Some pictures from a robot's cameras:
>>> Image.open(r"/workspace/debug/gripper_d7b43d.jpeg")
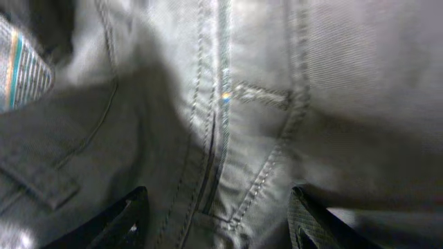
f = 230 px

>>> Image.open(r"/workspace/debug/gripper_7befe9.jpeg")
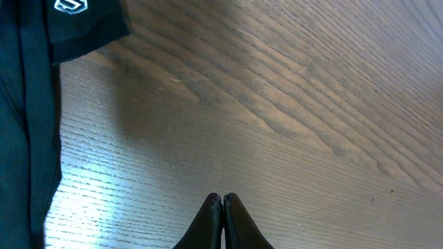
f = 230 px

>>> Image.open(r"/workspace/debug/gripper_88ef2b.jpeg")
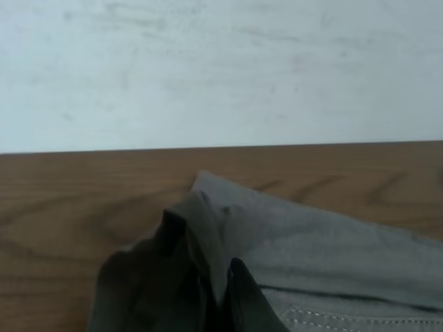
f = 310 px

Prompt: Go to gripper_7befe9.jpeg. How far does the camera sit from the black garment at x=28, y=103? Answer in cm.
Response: Roughly 12.9 centimetres

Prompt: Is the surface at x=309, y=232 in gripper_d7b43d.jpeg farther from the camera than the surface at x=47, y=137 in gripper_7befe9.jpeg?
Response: No

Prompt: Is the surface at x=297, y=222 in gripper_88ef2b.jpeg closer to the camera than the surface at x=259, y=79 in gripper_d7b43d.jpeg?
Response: No

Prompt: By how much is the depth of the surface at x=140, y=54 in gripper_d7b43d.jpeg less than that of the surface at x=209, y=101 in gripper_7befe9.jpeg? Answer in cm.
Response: 3.9 centimetres

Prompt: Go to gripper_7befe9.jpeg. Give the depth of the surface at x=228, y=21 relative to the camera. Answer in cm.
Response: Roughly 18.4 centimetres

